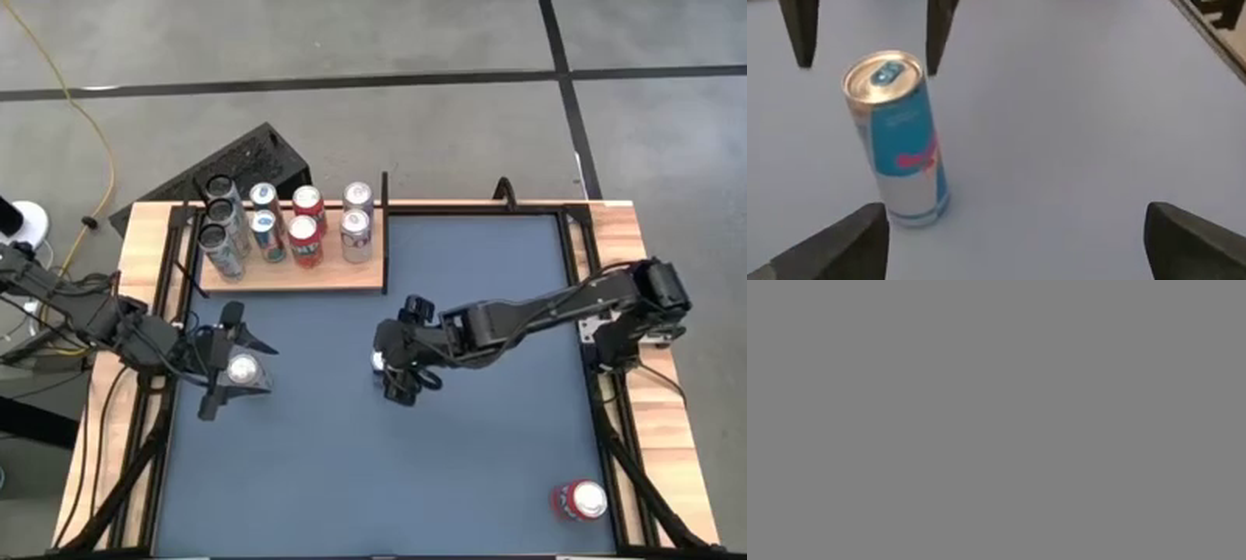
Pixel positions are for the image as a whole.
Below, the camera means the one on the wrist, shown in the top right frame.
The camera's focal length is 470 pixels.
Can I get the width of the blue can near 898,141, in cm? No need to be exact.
5 cm
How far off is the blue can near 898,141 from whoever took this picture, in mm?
318 mm
